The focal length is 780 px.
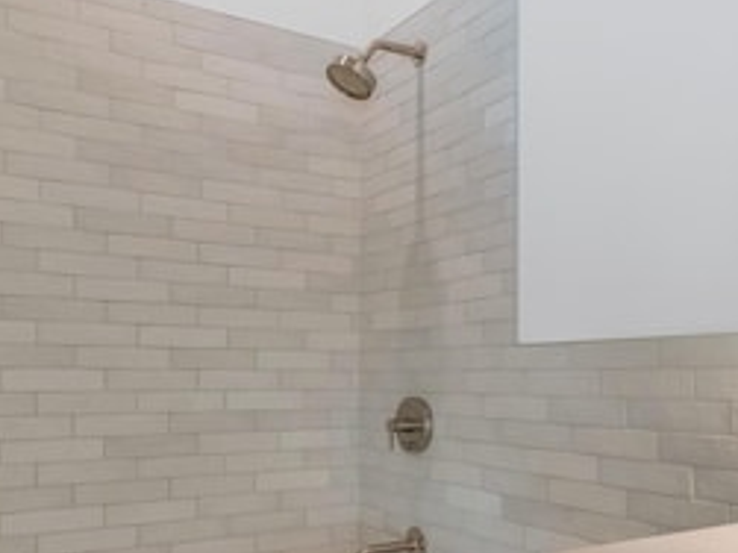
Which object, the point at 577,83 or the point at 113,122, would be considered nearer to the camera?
the point at 577,83

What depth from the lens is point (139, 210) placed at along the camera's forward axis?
240 cm

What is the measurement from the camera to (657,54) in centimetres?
166

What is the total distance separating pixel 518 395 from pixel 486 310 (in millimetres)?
267

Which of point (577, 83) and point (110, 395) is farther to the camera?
point (110, 395)

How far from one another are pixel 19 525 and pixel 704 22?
205cm

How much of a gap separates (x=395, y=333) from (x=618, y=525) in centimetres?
105

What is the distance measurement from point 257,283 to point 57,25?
2.82 feet

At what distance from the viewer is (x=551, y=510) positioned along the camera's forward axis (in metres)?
1.78

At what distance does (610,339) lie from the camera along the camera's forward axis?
169 centimetres

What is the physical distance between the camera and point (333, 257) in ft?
8.71

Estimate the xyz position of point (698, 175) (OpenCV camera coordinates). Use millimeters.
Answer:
(666, -196, 1538)

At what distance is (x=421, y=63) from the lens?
2.47m

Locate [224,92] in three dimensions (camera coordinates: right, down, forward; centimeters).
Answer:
(-41, -53, 256)

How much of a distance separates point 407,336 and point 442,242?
32cm

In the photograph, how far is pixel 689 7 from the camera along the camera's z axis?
1.60m

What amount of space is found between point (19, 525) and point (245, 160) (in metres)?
1.24

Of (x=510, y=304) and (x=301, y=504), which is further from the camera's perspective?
(x=301, y=504)

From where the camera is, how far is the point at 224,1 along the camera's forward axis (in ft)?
8.50

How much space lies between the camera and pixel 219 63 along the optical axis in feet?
8.40

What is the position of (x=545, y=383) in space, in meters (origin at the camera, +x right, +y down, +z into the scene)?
(0.44, 0.27, 1.86)
